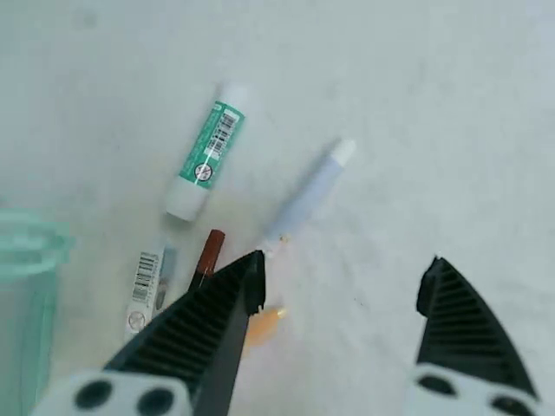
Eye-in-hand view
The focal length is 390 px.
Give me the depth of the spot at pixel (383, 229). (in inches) 8.6 inches
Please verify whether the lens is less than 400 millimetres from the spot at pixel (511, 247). Yep
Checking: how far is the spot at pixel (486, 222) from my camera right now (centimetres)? 21.0 centimetres
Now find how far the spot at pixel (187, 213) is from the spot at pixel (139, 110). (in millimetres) 80 millimetres
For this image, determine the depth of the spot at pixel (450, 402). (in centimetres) 7.0 centimetres
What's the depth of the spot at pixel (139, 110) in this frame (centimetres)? 25.3 centimetres
